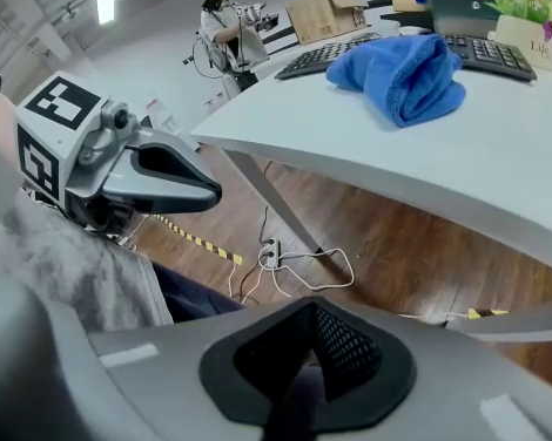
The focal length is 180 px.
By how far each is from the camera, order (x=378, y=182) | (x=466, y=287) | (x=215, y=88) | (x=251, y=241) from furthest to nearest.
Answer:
(x=215, y=88), (x=251, y=241), (x=466, y=287), (x=378, y=182)

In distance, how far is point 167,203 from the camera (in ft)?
0.485

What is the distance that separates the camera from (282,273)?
942 mm

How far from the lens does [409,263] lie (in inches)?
25.30

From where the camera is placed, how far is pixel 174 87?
8.038 feet

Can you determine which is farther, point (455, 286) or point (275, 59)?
point (275, 59)

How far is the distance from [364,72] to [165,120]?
11.290 ft

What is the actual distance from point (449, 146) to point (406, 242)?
825 mm

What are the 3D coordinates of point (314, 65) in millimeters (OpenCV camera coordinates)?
(54, -275, 244)

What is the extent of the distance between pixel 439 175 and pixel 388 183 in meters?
0.030

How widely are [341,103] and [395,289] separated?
0.775 m

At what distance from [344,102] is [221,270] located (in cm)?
119.2

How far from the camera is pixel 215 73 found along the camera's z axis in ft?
8.914

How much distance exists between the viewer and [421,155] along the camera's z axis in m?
0.076

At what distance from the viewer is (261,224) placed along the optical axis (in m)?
1.215

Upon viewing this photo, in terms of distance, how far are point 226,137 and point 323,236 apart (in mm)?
802

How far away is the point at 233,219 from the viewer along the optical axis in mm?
1386

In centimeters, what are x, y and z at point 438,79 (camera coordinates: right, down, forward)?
(10.6, -9.9, 6.7)

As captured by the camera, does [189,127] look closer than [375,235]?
No

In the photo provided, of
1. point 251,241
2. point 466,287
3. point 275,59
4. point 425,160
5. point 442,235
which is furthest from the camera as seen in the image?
point 251,241

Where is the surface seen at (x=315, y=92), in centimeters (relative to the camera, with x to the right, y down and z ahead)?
(4.5, -16.8, 19.5)

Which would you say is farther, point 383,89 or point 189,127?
point 189,127

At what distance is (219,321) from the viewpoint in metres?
0.075
